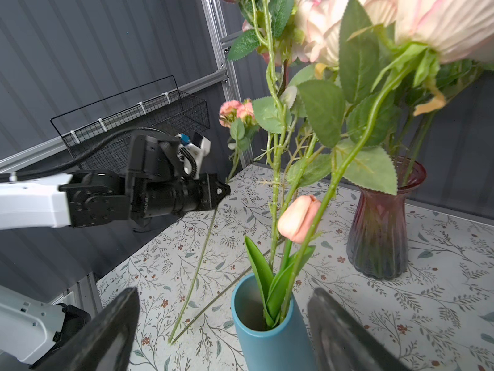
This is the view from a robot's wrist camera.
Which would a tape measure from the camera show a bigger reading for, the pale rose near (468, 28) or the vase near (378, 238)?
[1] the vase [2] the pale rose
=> 1
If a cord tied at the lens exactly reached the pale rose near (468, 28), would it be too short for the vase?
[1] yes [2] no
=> 1
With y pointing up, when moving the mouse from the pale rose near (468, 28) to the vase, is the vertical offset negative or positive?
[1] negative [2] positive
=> 1
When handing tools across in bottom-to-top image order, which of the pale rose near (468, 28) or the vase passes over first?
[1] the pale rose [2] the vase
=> 2
